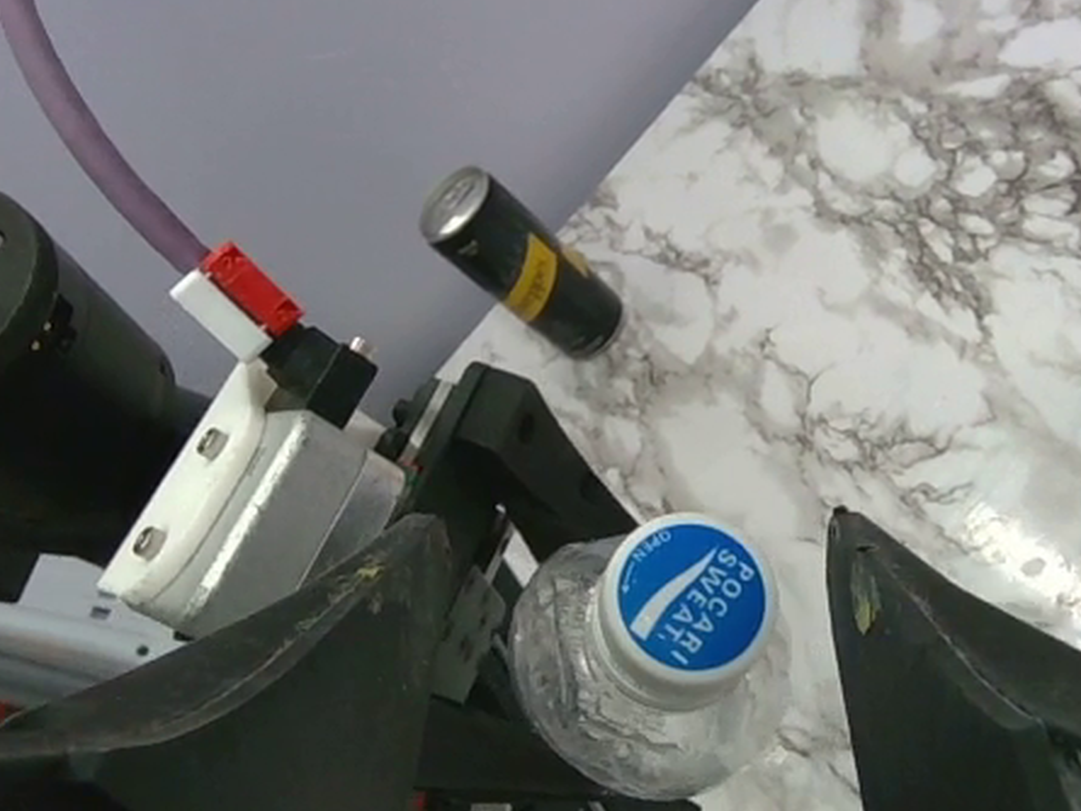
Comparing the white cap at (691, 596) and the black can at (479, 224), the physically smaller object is the white cap.
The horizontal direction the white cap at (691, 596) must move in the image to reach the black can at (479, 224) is left.
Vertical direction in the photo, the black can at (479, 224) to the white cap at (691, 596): down.
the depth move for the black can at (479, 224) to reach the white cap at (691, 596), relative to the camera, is closer
